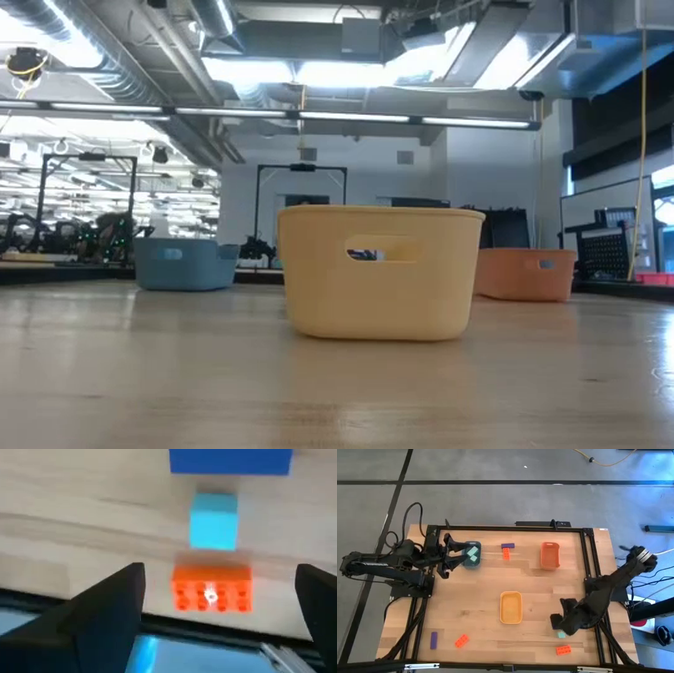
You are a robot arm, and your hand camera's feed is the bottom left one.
Question: For alignment with the purple block at <231, 452>, is a left correction of the hand required? Answer yes or no.
Answer: no

Question: Am I, at my fingertips, closer than 0.09 m to the orange-red block at <210, 586>? Answer yes or no.
Answer: no

Question: How much approach distance remains between the fingertips and the purple block at <231, 452> (m)? Just the number.
Answer: 0.083

Question: Where does the purple block at <231, 452> lie vertically with respect to the gripper's line of approach, according to the wrist camera (m)?
Answer: 0.034 up

